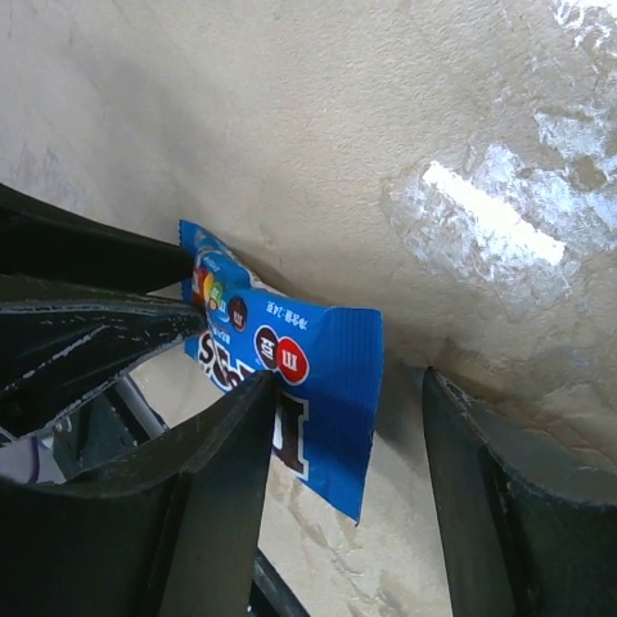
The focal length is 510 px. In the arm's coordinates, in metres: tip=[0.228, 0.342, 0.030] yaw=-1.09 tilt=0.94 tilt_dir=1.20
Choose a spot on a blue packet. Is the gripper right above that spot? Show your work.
Blue packet: at (323, 352)
Spot straight below the gripper: (347, 377)
Error right in the picture ≈ 0.006 m (as if seen from straight overhead; perspective puts the point's pixel left of the landing spot)
Error up in the picture ≈ 0.012 m
Picture right, in the arm's axes = (cos(yaw), sin(yaw)) = (cos(-1.09), sin(-1.09)) = (0.462, -0.887)
Picture up, in the arm's axes = (-sin(yaw), cos(yaw)) = (0.887, 0.462)
Move = error right × picture right + error up × picture up = 0.006 × (0.462, -0.887) + 0.012 × (0.887, 0.462) = (0.013, 0.000) m
Target = tip + move = (0.228, 0.342) + (0.013, 0.000) = (0.241, 0.342) m
Length of the move = √(0.013² + 0.000²) = 0.013 m
Lined up (within 0.02 m)? 0.013 < 0.02, so yes
